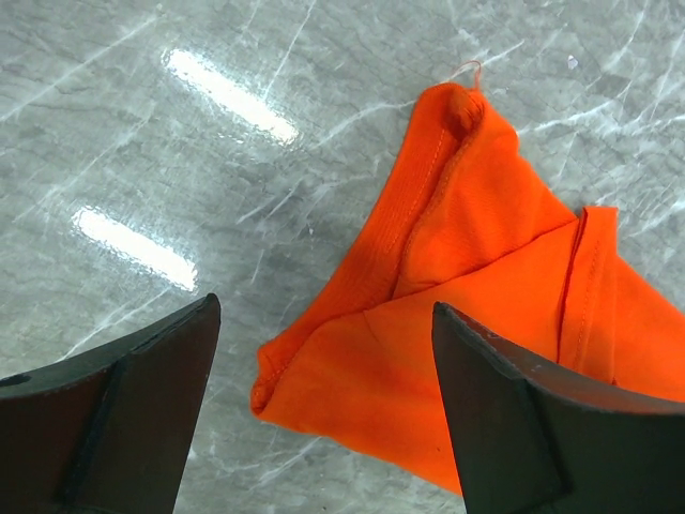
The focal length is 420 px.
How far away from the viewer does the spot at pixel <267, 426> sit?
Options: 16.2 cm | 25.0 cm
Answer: 25.0 cm
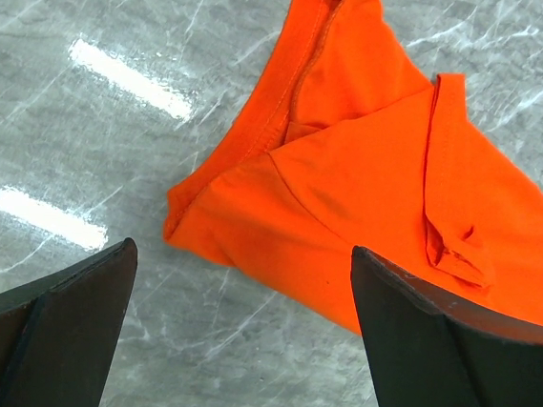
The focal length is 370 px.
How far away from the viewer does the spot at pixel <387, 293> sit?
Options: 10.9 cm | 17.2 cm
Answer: 10.9 cm
